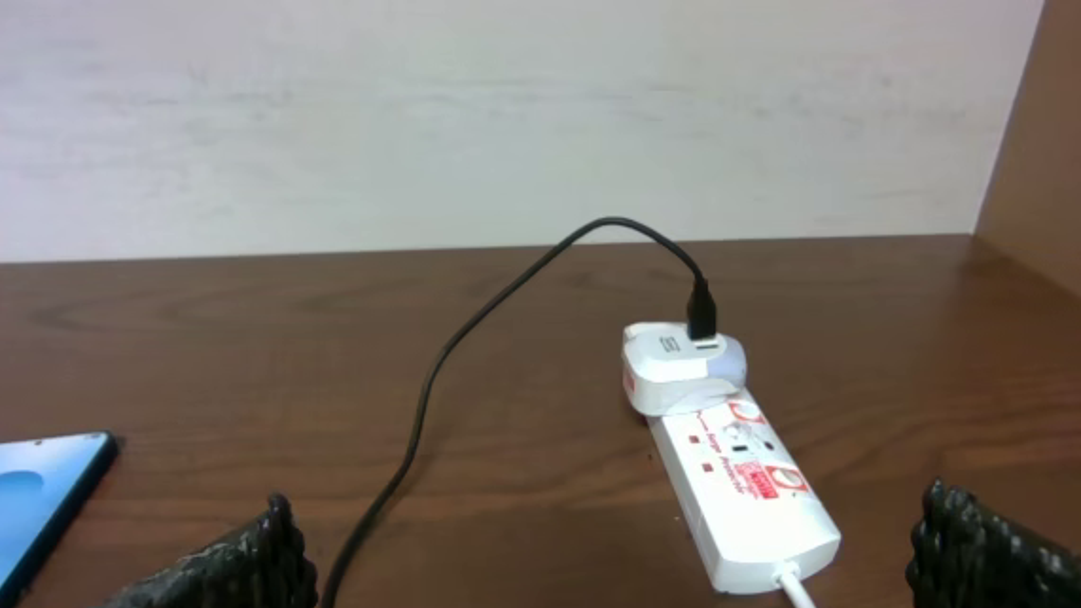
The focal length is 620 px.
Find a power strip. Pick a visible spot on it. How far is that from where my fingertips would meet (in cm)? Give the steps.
Where the fingertips would meet: pixel (595, 563), depth: about 9.5 cm
Power strip: pixel (763, 531), depth: about 28.6 cm
Ahead = object depth - fingertip depth = 28.6 - 9.5 = 19.1 cm
Right of the fingertips: about 7.8 cm
Down from the fingertips: about 5.5 cm
Straight-line distance = sqrt(ahead^2 + right^2 + down^2) = sqrt(19.1^2 + 7.8^2 + 5.5^2) = 21.4 cm
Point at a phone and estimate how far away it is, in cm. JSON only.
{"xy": [53, 466], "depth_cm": 32.5}
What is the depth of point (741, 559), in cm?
27.5
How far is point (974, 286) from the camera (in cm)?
58.6
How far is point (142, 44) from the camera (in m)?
0.481
